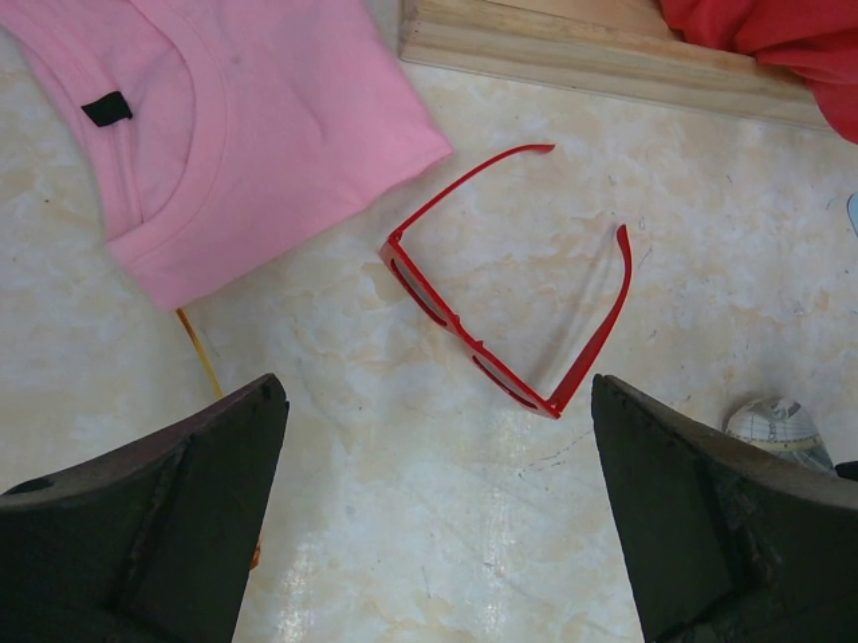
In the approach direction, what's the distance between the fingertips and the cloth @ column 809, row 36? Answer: About 10.1 in
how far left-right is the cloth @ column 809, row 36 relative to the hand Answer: 8.8 in right
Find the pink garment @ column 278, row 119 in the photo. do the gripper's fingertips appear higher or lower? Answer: Lower
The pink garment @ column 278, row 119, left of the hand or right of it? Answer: Left
